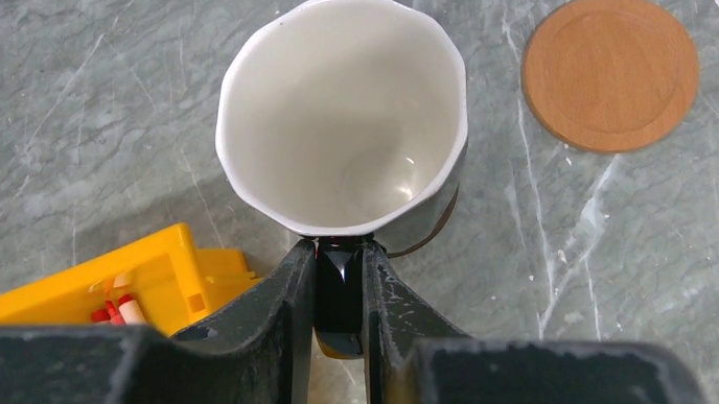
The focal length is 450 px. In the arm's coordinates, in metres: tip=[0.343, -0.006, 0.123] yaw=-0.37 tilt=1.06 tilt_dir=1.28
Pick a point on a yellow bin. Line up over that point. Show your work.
Yellow bin: pixel (183, 281)
Going straight down, the gripper lands at: (340, 248)
Error right in the image ≈ -0.073 m
Error up in the image ≈ -0.012 m
Image right, in the arm's axes = (cos(yaw), sin(yaw)) = (cos(-0.37), sin(-0.37)) = (0.932, -0.362)
Image up, in the arm's axes = (-sin(yaw), cos(yaw)) = (0.362, 0.932)
Move = error right × image right + error up × image up = -0.073 × (0.932, -0.362) + (-0.012) × (0.362, 0.932) = (-0.072, 0.015) m
Goal = tip + move = (0.343, -0.006) + (-0.072, 0.015) = (0.271, 0.009) m
Distance to move = √((-0.072)² + 0.015²) = 0.074 m
Lined up before the move (within 0.02 m)? 0.074 ≥ 0.02, so no
